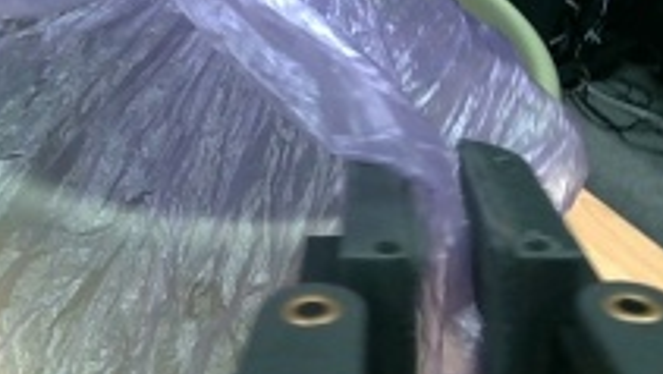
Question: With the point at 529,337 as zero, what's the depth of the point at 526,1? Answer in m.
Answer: 1.551 m

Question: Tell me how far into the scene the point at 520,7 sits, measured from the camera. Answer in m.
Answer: 1.638 m

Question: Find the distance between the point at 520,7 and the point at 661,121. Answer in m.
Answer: 0.588 m

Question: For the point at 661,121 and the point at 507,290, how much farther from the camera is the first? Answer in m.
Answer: 1.805 m

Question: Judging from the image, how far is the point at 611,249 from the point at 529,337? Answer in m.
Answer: 0.428 m

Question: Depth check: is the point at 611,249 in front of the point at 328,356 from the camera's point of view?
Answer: No

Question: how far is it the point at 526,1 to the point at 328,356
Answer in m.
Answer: 1.701 m

